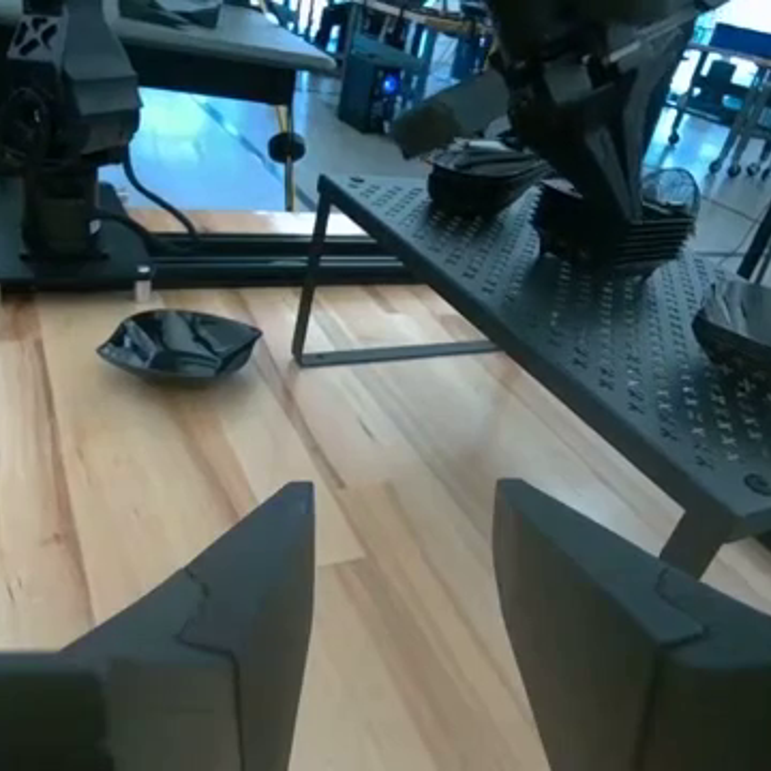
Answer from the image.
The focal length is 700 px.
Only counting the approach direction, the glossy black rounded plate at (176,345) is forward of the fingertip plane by 33.7 centimeters.
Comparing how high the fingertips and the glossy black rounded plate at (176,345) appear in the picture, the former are lower.
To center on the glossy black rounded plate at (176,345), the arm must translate left.
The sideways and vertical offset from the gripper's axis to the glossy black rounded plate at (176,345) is 12.0 centimeters left and 7.5 centimeters down.
